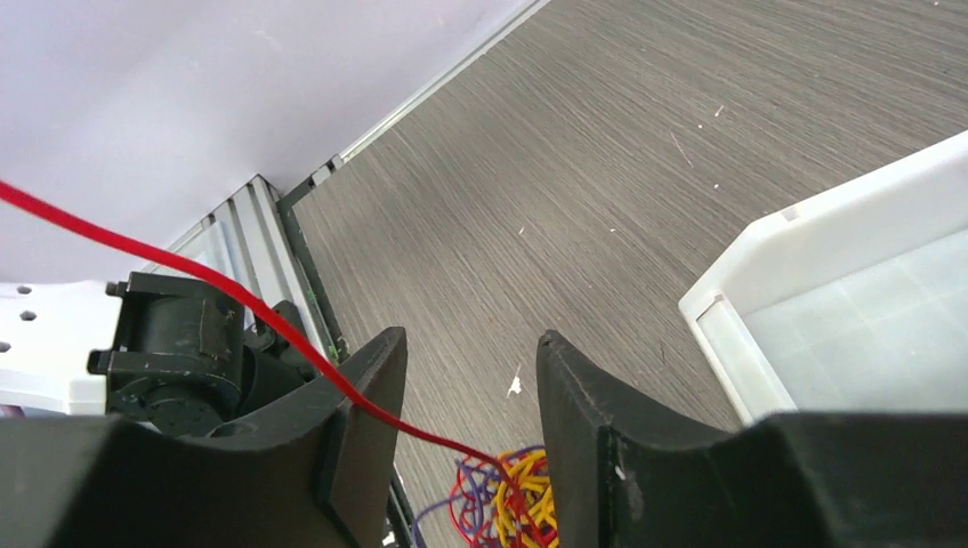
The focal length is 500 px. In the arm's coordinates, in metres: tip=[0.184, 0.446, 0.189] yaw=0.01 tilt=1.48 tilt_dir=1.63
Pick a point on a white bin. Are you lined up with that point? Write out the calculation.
White bin: at (824, 308)
Spot straight below the gripper: (594, 466)
Error right in the image ≈ 0.137 m
Error up in the image ≈ 0.068 m
Image right, in the arm's axes = (cos(yaw), sin(yaw)) = (cos(0.01), sin(0.01)) = (1.000, 0.010)
Image up, in the arm's axes = (-sin(yaw), cos(yaw)) = (-0.010, 1.000)
Move = error right × image right + error up × image up = 0.137 × (1.000, 0.010) + 0.068 × (-0.010, 1.000) = (0.136, 0.069) m
Target = tip + move = (0.184, 0.446) + (0.136, 0.069) = (0.320, 0.515) m
Length of the move = √(0.136² + 0.069²) = 0.153 m
Lined up (within 0.02 m)? 0.153 ≥ 0.02, so no
